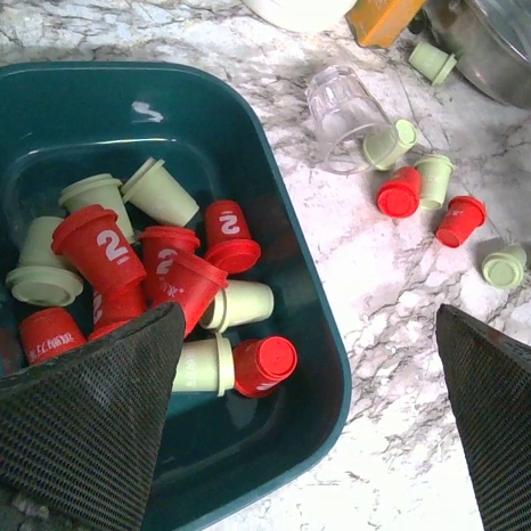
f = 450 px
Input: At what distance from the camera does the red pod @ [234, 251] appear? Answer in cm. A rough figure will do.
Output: Looking through the camera, the red pod @ [234, 251] is about 28 cm away.
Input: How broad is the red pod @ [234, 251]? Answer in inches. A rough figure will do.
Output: For the red pod @ [234, 251], the width is 1 in.
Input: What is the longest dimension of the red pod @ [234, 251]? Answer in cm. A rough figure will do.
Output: The object referred to as the red pod @ [234, 251] is roughly 5 cm long.
